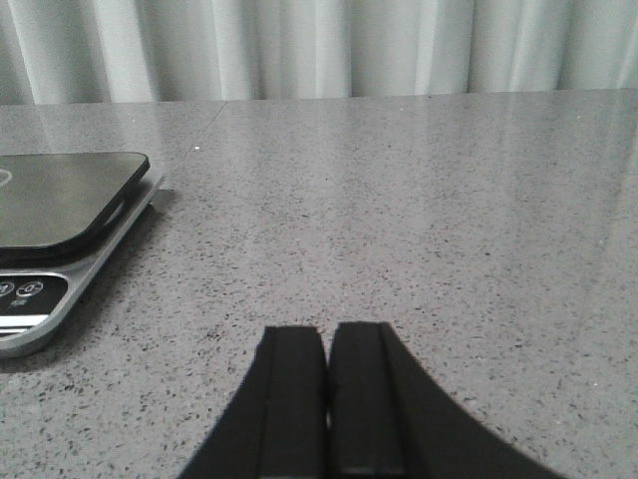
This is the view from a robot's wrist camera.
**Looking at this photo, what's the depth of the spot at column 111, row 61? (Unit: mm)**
It's 672 millimeters away.

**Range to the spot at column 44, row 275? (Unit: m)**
0.257 meters, roughly.

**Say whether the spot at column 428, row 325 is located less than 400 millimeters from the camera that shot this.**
yep

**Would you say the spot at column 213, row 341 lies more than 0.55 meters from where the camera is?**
nope

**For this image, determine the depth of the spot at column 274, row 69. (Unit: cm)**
I'd estimate 69.5 centimeters.

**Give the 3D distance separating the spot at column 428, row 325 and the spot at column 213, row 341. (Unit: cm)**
10.7 centimeters

